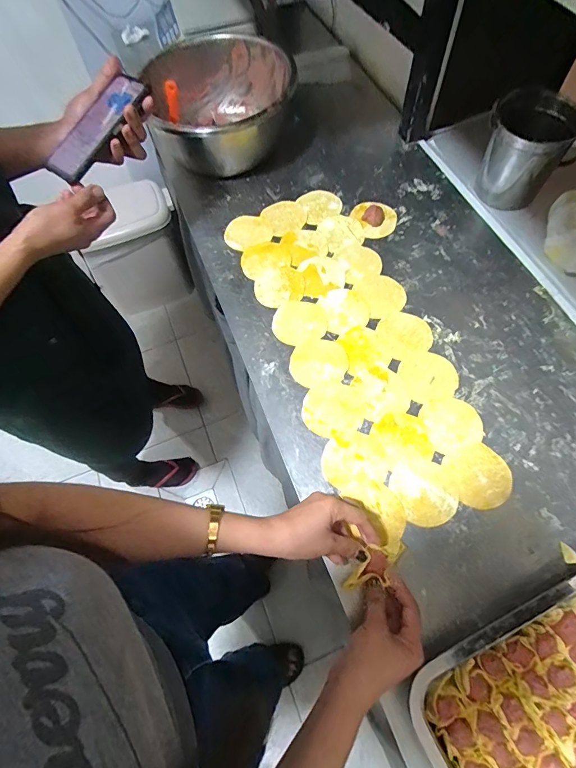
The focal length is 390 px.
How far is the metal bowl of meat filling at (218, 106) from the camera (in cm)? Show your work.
Edges: (139, 76), (297, 76)
True size ≈ 29.8 cm
Size in pixels = 297 − 139 = 158 px
Distance from the camera = focal length × true size / size in pixels = 390 × 29.8 / 158 = 73.6 cm
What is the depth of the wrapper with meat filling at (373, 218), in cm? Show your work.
Edges: (350, 217), (397, 217)
True size ≈ 8.4 cm
Size in pixels = 397 − 350 = 47 px
Distance from the camera = focal length × true size / size in pixels = 390 × 8.4 / 47 = 69.7 cm
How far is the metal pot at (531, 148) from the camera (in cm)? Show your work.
Edges: (523, 87), (523, 208)
True size ≈ 20.6 cm
Size in pixels = 208 − 87 = 121 px
Distance from the camera = focal length × true size / size in pixels = 390 × 20.6 / 121 = 66.4 cm
